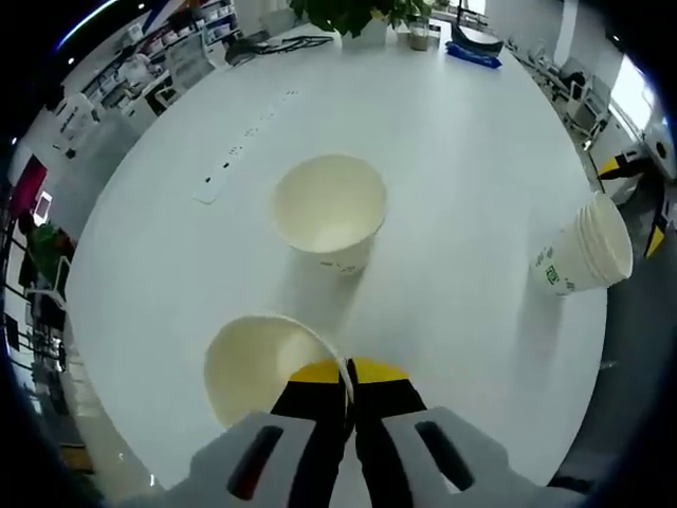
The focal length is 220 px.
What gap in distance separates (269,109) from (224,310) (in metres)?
0.335

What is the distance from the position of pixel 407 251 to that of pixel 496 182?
0.517 ft

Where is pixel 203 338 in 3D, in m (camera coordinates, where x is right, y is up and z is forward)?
(-0.143, -0.087, 0.183)

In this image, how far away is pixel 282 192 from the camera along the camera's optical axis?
0.138 metres

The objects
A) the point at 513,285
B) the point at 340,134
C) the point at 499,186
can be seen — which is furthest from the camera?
the point at 340,134

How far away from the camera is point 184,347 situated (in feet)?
0.588

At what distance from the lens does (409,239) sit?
0.202 m

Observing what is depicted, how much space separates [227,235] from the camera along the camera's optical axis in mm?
224

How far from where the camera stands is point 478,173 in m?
0.226

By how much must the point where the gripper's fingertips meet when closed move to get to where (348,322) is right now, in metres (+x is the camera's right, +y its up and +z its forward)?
(0.006, -0.007, 0.055)

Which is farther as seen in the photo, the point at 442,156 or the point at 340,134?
the point at 340,134

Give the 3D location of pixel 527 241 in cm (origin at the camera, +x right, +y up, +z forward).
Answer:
(20.5, 1.2, 18.8)

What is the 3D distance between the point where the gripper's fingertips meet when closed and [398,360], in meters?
0.071

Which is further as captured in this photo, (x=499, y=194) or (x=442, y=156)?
(x=442, y=156)

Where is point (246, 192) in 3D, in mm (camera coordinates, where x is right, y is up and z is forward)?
(-117, 73, 245)

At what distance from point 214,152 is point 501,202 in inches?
16.33

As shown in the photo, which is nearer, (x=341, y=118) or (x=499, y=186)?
(x=499, y=186)

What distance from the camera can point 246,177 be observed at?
255 mm

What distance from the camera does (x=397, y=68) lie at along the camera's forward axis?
0.358 metres

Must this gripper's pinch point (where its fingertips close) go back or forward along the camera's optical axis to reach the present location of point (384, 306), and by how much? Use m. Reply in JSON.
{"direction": "forward", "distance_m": 0.057}

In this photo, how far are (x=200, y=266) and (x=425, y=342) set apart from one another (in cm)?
24.1

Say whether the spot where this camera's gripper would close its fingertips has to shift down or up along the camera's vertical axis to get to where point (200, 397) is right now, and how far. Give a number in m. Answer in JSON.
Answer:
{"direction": "down", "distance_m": 0.099}

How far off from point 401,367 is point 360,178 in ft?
0.483

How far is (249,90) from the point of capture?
14.87 inches

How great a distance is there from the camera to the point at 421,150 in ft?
0.803

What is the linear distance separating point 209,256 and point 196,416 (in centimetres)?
18.3

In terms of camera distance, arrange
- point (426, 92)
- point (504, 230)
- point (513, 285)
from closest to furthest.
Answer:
point (513, 285), point (504, 230), point (426, 92)
